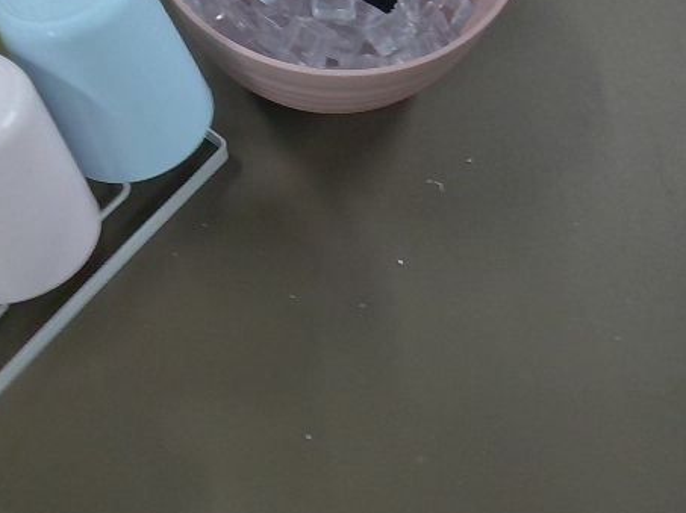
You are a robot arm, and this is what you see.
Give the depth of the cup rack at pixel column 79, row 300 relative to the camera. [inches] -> 15.0 in
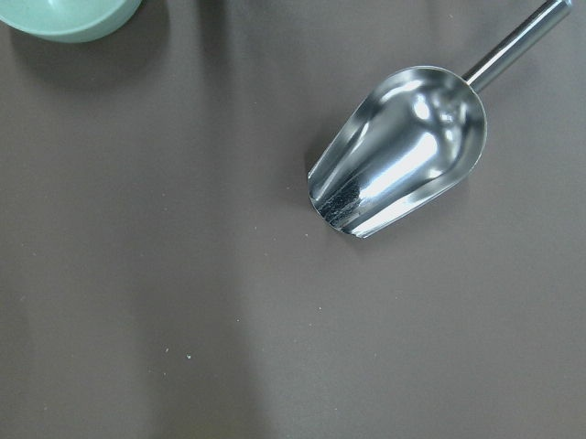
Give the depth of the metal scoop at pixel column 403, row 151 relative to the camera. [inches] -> 13.1 in
